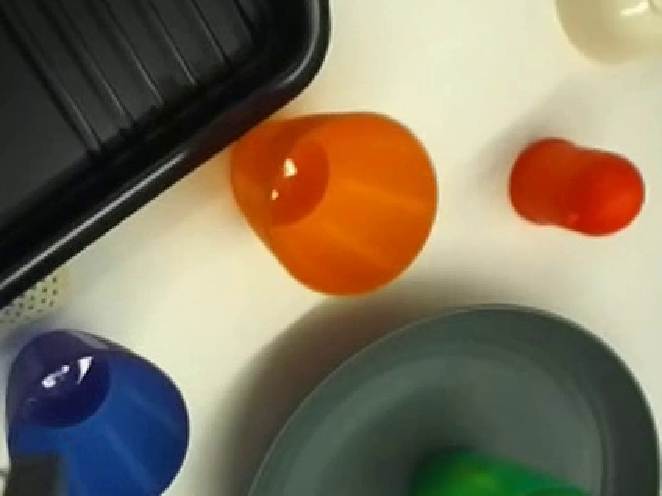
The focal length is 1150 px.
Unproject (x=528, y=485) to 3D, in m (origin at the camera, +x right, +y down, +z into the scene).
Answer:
(0.095, 0.117, 0.573)

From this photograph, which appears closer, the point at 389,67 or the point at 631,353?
the point at 389,67

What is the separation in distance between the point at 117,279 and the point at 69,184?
5.4 cm

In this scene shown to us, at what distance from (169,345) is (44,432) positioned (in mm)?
111

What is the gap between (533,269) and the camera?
0.648 m

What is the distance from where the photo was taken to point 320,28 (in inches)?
21.02

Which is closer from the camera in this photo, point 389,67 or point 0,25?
point 0,25

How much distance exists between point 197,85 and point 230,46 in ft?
0.077

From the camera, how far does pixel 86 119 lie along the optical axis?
517 mm

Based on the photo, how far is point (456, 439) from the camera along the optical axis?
64.8 cm

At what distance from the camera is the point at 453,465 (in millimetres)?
615

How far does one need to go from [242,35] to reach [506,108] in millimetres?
151

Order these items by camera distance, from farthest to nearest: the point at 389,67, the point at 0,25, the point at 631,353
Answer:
the point at 631,353 → the point at 389,67 → the point at 0,25

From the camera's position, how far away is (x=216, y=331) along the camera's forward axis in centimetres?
57.5

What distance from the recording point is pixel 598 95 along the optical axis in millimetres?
637

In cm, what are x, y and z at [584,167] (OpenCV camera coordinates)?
(11.9, -3.7, 58.3)

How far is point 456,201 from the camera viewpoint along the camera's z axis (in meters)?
0.617

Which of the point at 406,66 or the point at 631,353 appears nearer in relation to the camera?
the point at 406,66

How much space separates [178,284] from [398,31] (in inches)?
6.38

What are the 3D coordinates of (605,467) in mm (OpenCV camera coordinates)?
(154, 126, 678)

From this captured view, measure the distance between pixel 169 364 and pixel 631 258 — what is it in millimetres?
273

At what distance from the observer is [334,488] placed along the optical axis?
62.5 cm

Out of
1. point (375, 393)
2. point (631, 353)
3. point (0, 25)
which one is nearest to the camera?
point (0, 25)
